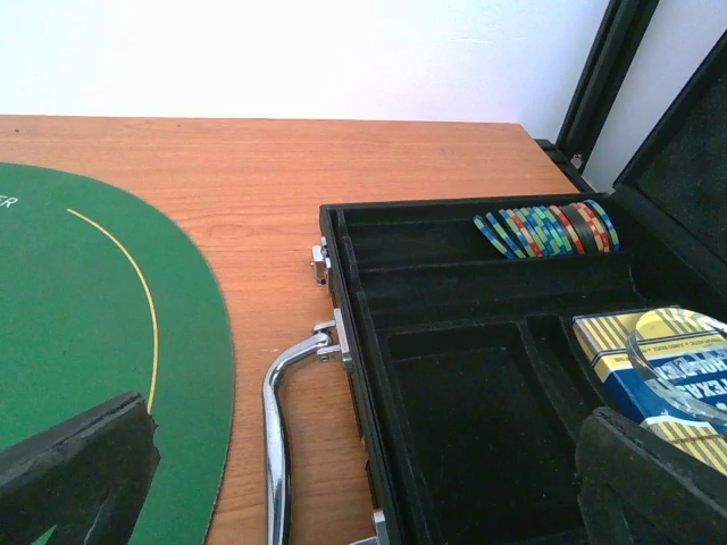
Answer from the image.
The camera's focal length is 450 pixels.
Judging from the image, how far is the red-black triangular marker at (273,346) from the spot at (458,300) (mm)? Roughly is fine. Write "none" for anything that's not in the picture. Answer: none
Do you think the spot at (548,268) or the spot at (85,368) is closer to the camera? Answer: the spot at (85,368)
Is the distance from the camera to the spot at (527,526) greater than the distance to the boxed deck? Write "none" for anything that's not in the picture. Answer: no
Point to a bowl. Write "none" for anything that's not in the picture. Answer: none
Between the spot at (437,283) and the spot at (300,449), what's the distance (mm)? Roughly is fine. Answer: 106 millimeters
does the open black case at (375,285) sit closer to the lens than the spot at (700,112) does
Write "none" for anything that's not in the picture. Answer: yes
